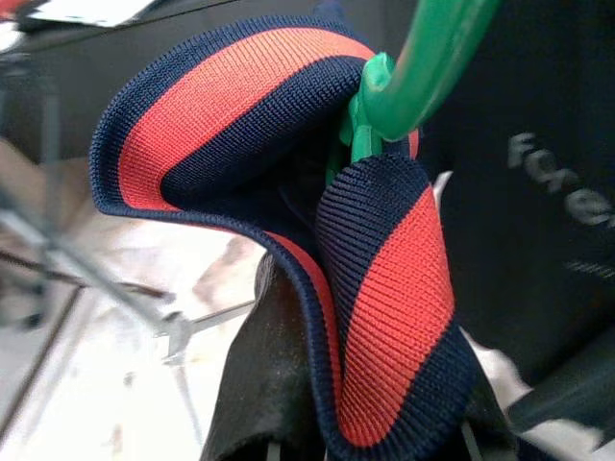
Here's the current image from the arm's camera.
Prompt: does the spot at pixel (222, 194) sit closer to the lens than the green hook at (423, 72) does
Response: No.

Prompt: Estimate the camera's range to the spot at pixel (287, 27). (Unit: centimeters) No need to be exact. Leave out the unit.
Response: 7

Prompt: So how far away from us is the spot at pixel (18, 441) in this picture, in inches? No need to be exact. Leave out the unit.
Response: 34

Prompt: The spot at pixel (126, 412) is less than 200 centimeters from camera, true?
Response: Yes.

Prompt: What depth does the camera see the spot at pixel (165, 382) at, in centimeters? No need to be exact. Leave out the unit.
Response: 87

